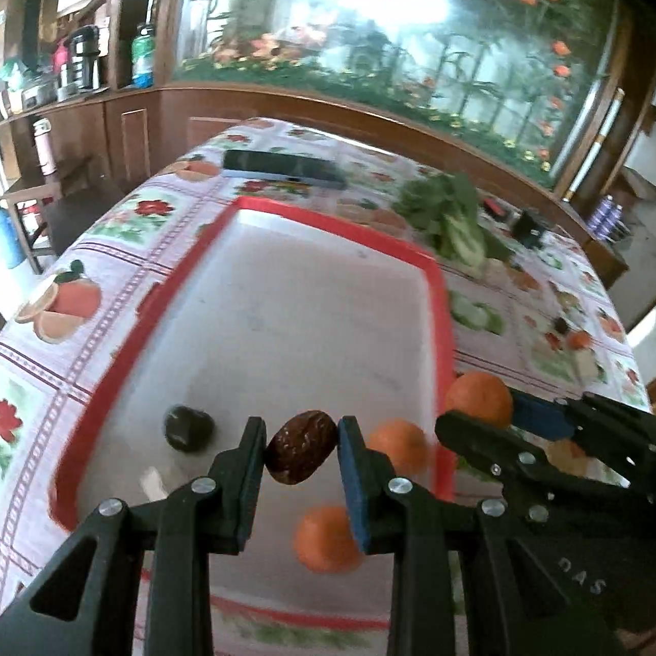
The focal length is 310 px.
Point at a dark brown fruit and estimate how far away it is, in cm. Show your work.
Location: (306, 440)
Edges: (271, 475), (329, 417)
Apparent size = √((329 - 271)² + (475 - 417)²) = 82 px
True size ≈ 3.1 cm
Distance from the camera = focal length · true size / apparent size = 310 · 3.1 / 82 = 11.7 cm
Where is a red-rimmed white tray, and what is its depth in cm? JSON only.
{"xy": [289, 309], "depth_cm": 23.2}
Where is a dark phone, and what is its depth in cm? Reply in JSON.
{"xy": [238, 162], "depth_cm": 34.6}
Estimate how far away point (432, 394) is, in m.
0.207
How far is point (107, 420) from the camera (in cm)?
15.2
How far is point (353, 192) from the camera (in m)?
0.372
